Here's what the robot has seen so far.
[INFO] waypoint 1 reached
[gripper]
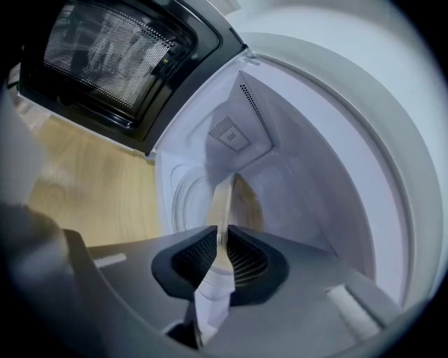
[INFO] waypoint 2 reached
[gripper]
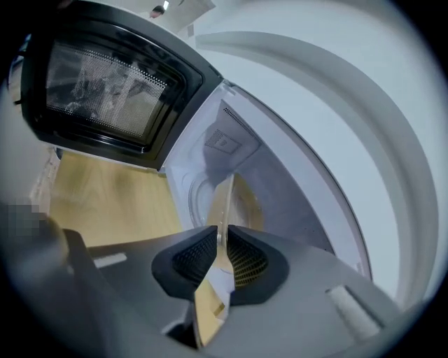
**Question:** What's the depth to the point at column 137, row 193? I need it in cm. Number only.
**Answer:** 18.3

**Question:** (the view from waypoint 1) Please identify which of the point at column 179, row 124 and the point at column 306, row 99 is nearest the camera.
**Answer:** point at column 306, row 99

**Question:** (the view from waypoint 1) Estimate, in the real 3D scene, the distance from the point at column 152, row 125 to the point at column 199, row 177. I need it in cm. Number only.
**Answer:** 13.2

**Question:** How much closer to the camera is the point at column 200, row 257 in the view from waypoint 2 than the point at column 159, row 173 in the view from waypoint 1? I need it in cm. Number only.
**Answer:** 8.8

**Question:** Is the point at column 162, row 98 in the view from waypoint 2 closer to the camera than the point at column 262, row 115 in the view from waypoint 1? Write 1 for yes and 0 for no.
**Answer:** 1

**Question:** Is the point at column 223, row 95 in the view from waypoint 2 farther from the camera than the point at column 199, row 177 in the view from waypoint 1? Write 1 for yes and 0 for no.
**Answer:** 0

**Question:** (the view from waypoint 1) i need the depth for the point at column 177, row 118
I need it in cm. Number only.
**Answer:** 13.7

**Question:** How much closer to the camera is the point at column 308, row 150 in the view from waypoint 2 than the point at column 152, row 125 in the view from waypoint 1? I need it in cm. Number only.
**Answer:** 5.6

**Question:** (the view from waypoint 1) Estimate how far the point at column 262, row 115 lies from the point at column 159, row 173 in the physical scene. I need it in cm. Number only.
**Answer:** 21.5

